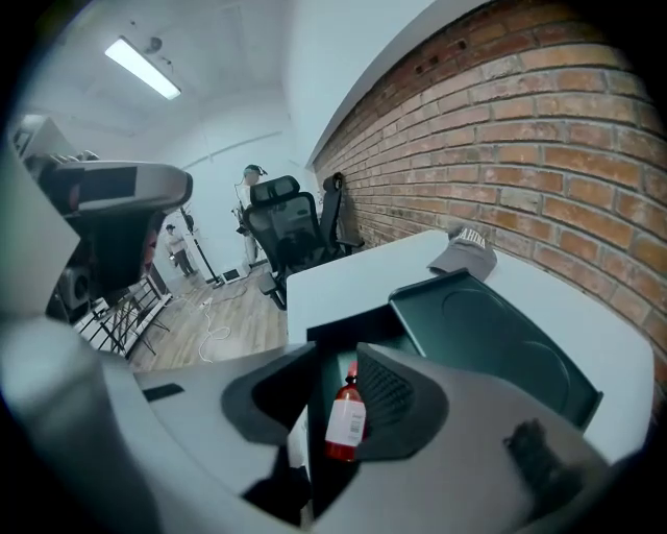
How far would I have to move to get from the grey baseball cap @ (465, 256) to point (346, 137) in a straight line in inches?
Roughly 47.4 inches.
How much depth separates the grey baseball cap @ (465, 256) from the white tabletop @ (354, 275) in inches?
Roughly 5.4 inches.
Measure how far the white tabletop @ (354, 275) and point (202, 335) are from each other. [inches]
Roughly 77.8 inches.
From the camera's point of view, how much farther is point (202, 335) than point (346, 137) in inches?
Roughly 15.4 inches.
